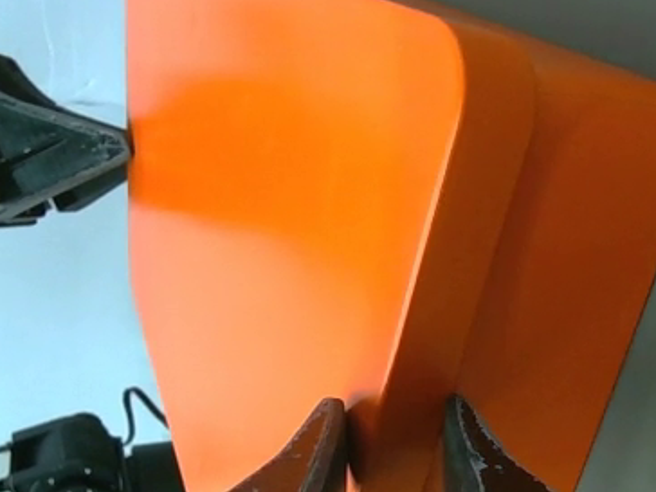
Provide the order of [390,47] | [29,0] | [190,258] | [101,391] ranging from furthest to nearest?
[101,391] → [29,0] → [190,258] → [390,47]

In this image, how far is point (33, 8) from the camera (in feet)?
2.62

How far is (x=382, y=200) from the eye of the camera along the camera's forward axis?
129 millimetres

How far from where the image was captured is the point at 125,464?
571 millimetres

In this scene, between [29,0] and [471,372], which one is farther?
[29,0]

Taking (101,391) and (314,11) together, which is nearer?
(314,11)

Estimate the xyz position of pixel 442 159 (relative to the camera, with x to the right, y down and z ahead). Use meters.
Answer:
(0.018, -0.013, 0.111)

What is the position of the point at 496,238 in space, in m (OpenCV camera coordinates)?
(0.029, -0.001, 0.119)

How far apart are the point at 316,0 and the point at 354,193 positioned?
47mm

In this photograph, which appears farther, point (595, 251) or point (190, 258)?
point (190, 258)

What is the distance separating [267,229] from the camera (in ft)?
0.62

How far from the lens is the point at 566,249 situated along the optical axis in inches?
5.24

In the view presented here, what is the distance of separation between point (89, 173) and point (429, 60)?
0.32m

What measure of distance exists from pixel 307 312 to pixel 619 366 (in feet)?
0.24

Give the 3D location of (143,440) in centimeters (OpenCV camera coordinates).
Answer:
(-17.3, 18.4, 67.6)

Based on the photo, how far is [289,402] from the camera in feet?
0.56

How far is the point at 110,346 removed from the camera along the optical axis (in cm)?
87.8

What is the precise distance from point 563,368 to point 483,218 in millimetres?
50

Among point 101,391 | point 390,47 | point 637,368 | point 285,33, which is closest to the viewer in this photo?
point 390,47

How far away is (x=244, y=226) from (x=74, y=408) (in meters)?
0.75

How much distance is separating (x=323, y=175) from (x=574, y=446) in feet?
0.29

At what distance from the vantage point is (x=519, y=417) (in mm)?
148

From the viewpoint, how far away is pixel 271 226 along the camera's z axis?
18.8 cm
